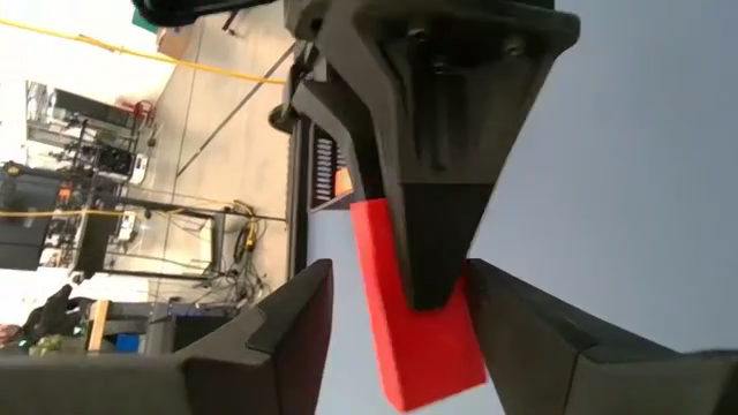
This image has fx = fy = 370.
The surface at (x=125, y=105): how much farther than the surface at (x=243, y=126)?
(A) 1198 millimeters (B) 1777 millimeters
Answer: A
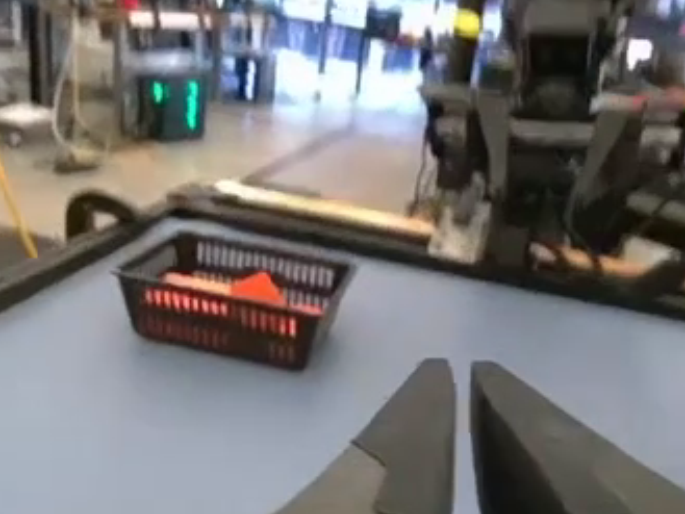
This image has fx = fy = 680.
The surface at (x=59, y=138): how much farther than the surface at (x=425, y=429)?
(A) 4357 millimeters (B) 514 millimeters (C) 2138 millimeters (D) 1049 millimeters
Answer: A
